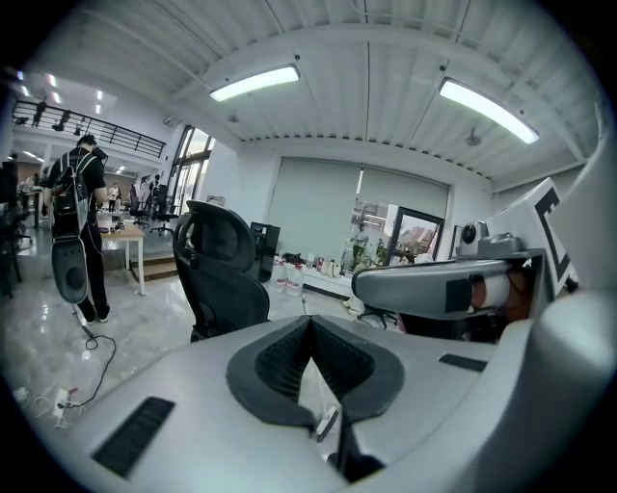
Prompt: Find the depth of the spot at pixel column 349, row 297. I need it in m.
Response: I'd estimate 2.581 meters.

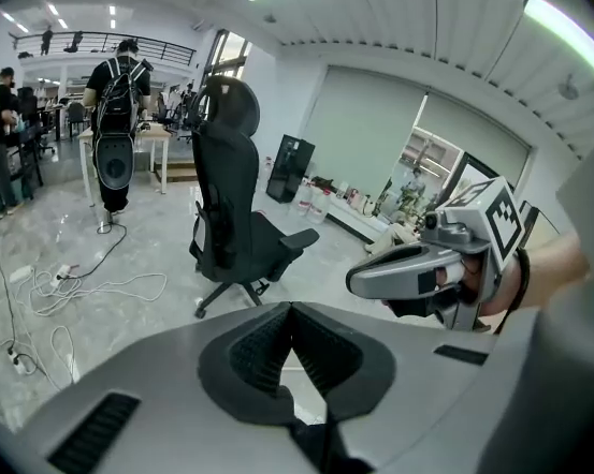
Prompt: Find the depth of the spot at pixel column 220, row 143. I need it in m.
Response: I'd estimate 0.403 meters.

